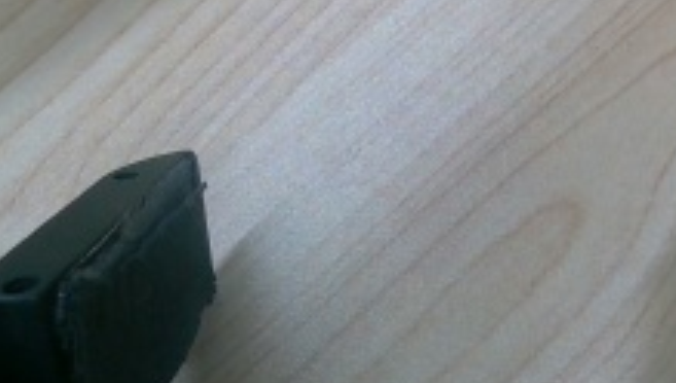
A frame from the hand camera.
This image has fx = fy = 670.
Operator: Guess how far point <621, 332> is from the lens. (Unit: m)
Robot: 0.094 m.
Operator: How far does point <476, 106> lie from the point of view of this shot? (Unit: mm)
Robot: Approximately 112 mm.
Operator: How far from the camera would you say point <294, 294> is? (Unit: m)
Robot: Depth: 0.103 m.
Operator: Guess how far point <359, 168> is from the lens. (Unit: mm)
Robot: It's about 110 mm away.
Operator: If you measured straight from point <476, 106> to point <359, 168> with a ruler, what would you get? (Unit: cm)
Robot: My estimate is 2.3 cm.
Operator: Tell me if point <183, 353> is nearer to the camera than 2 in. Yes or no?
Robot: no
